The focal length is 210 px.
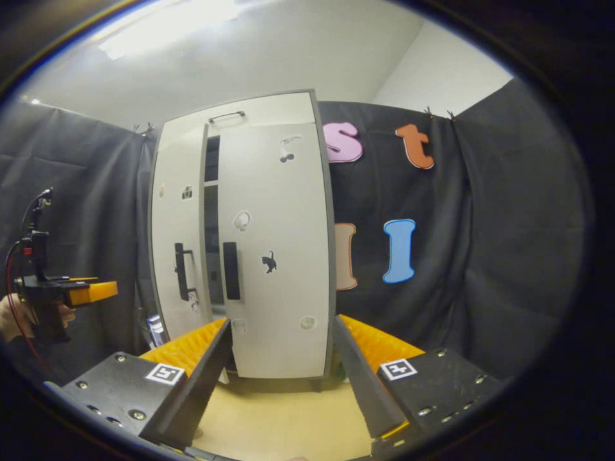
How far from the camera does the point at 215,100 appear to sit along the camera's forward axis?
5.029 feet

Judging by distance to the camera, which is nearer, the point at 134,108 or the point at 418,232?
the point at 418,232

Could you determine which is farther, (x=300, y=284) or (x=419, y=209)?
(x=419, y=209)

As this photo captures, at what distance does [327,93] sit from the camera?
1.87 meters

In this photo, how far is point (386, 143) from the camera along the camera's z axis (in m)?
0.83

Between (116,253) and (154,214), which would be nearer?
(154,214)

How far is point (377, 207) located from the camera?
0.83m

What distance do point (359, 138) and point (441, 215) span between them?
0.55 meters

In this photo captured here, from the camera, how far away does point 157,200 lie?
1.538 feet

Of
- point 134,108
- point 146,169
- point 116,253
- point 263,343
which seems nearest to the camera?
point 263,343

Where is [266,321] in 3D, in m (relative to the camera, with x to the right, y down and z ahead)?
(-0.099, 0.266, 0.472)

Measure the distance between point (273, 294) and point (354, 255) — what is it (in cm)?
45.0

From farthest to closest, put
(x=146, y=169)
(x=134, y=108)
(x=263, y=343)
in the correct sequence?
(x=134, y=108)
(x=146, y=169)
(x=263, y=343)

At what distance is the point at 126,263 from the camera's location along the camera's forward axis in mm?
723

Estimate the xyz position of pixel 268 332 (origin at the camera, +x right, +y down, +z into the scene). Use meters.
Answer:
(-0.093, 0.304, 0.471)

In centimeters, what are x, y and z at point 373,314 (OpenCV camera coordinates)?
(31.4, 42.3, 83.1)

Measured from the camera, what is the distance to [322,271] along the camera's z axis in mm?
472

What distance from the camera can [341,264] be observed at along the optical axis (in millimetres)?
820

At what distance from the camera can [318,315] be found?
468 millimetres

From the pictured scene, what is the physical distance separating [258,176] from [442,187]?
85.8 centimetres

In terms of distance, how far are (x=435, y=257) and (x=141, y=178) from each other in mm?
1561

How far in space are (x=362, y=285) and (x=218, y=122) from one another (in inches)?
34.61

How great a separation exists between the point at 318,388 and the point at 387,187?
0.95 m
